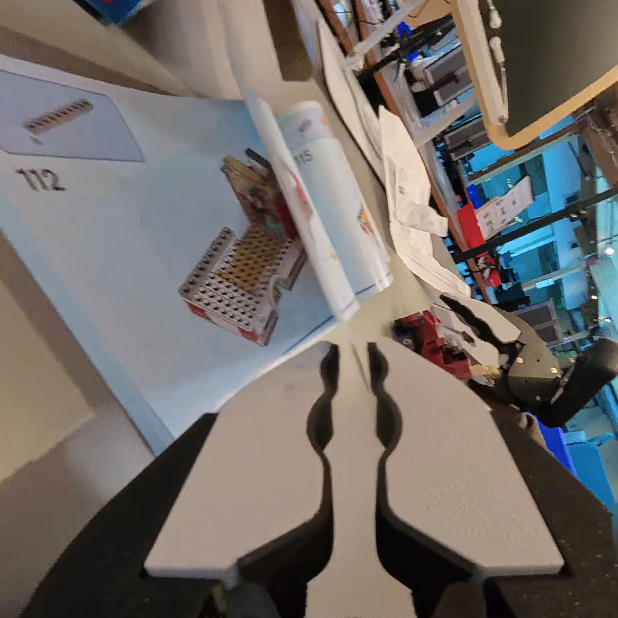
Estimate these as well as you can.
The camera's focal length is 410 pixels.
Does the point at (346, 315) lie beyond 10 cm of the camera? yes
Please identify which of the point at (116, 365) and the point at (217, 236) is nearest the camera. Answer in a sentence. The nearer to the camera, of the point at (116, 365) and the point at (217, 236), is the point at (116, 365).
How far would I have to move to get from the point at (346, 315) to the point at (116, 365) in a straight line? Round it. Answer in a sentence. The real-world distance between the point at (346, 315) and the point at (116, 365) is approximately 15 cm.
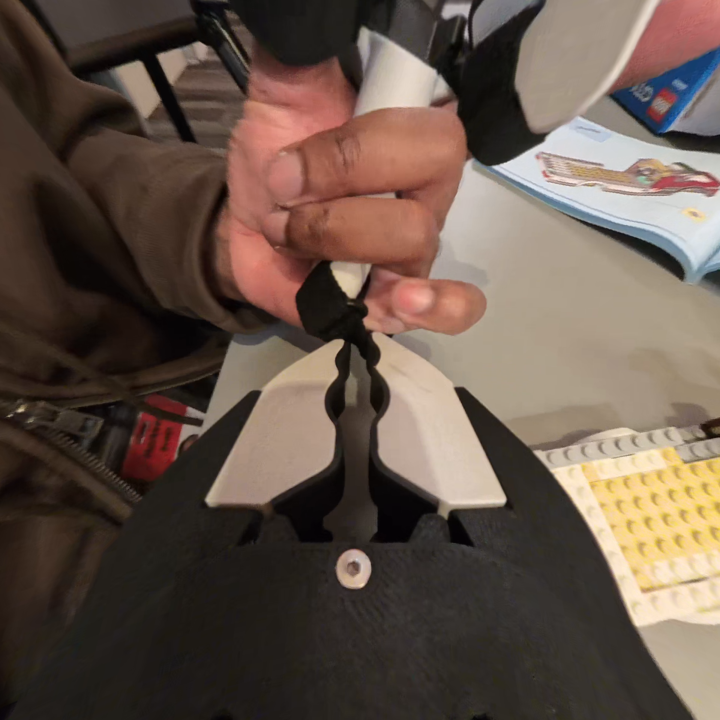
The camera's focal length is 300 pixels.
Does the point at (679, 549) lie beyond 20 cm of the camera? no
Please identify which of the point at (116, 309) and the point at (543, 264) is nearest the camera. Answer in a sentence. The nearer to the camera, of the point at (116, 309) and the point at (543, 264), is the point at (116, 309).
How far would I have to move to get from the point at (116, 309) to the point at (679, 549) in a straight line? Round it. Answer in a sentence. The real-world distance between the point at (116, 309) and the point at (679, 549) is approximately 31 cm.
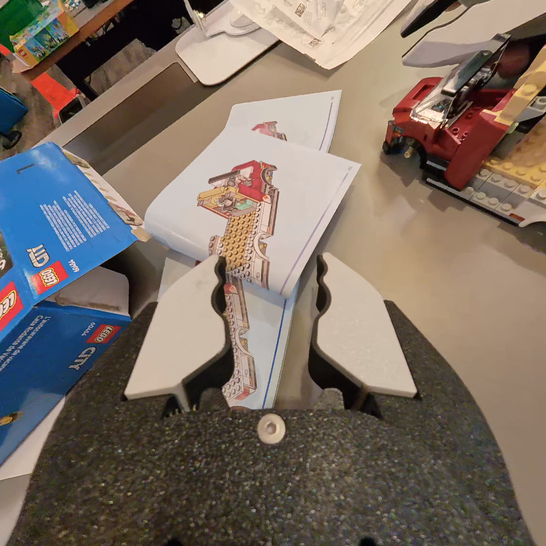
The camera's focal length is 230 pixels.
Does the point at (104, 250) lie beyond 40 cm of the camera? no
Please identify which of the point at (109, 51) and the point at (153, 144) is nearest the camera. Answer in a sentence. The nearer to the camera, of the point at (109, 51) and the point at (153, 144), is the point at (153, 144).
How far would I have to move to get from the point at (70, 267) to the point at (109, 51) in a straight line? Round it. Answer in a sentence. The real-world distance between the point at (70, 267) and the point at (109, 51) is approximately 165 cm.
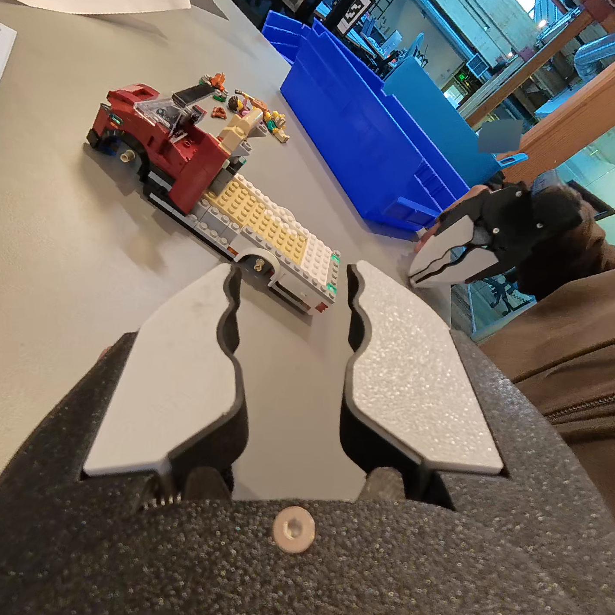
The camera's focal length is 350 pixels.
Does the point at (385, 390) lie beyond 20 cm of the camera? no
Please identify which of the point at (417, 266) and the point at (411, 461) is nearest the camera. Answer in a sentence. The nearer to the camera, of the point at (417, 266) and the point at (411, 461), is the point at (411, 461).
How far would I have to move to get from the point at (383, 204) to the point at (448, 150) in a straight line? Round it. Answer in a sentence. The real-world distance between the point at (383, 204) and the point at (448, 150) is approximately 64 cm.
